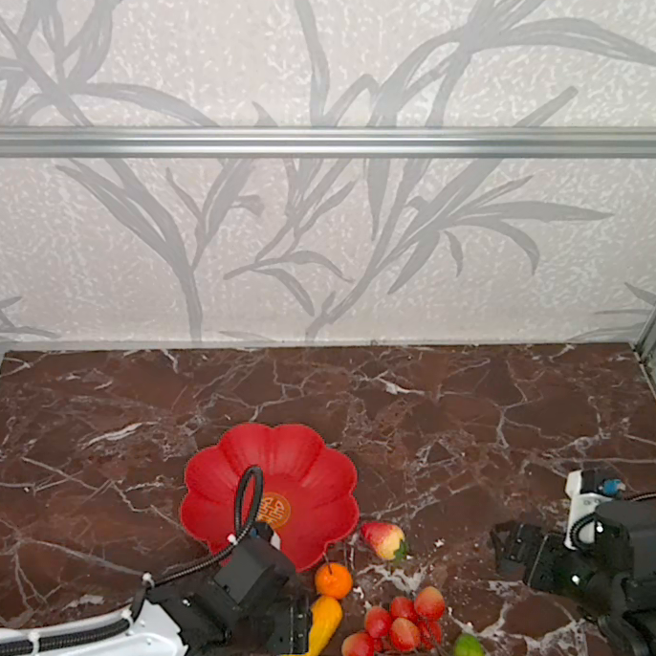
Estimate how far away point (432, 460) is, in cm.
109.2
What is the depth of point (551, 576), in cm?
77.5
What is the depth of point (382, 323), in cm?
124.5
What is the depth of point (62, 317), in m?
1.23
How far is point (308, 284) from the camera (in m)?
1.19
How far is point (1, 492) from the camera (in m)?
1.05
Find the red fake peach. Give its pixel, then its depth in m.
(388, 540), 0.949 m
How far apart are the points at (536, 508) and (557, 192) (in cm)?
47.4
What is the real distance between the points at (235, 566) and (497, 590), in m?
0.43
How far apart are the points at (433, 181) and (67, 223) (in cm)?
55.9
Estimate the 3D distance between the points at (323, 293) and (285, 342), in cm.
12.7
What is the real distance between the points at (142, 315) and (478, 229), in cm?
58.0
